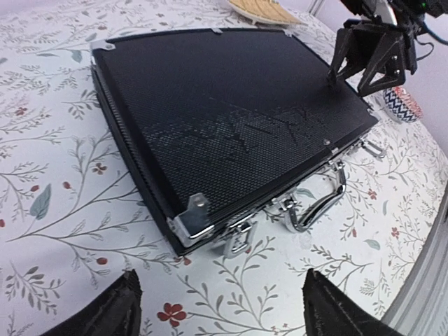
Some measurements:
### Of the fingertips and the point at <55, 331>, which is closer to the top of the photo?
the fingertips

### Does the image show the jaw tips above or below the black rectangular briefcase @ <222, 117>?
below

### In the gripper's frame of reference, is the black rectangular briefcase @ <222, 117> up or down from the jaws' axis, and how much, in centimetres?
up: 4.3

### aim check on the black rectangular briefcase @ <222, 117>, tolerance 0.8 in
no

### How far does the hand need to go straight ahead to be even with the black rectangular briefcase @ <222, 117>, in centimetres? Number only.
11.2

